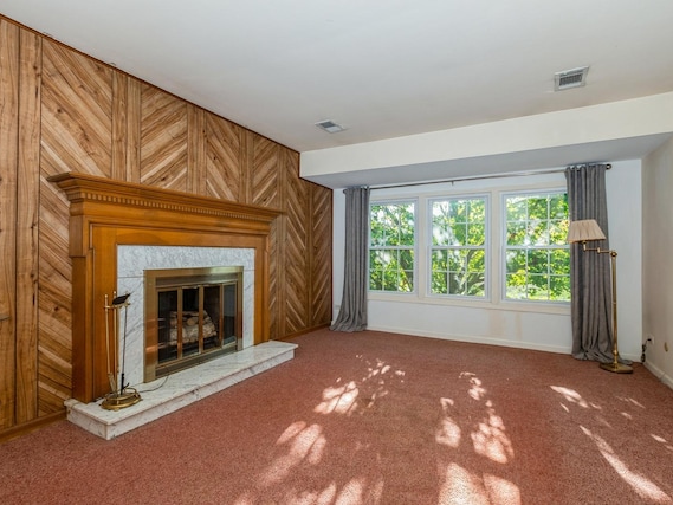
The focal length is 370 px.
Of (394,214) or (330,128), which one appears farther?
(394,214)

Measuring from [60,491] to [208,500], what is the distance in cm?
73

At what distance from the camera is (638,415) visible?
269 centimetres

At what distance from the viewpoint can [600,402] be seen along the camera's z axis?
292 cm

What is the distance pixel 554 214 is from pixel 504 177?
749 mm

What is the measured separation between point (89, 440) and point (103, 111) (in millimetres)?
2271

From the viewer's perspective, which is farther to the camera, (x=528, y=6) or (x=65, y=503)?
(x=528, y=6)

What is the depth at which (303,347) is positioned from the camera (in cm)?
453

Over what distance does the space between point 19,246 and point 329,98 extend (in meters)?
2.57

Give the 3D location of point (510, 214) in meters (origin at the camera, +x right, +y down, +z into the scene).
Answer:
(2.27, -0.49, 4.87)

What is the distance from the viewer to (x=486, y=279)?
16.3 ft

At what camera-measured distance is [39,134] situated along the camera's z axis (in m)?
2.40

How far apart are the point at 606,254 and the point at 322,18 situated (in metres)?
3.88

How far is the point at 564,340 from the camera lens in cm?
446

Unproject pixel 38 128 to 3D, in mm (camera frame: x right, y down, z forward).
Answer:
(-1938, -807, 2398)

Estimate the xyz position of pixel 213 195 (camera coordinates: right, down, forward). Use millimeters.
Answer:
(-1241, -573, 3736)

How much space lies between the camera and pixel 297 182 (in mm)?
5089

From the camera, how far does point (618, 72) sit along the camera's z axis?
9.34 feet

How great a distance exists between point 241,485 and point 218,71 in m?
2.80

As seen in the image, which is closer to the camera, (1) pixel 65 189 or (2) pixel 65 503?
(2) pixel 65 503

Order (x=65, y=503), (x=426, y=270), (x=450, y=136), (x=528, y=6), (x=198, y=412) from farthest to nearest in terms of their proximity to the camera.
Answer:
1. (x=426, y=270)
2. (x=450, y=136)
3. (x=198, y=412)
4. (x=528, y=6)
5. (x=65, y=503)

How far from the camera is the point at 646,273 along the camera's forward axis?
13.1 feet

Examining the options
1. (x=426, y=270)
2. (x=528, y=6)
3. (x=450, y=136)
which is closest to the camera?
(x=528, y=6)
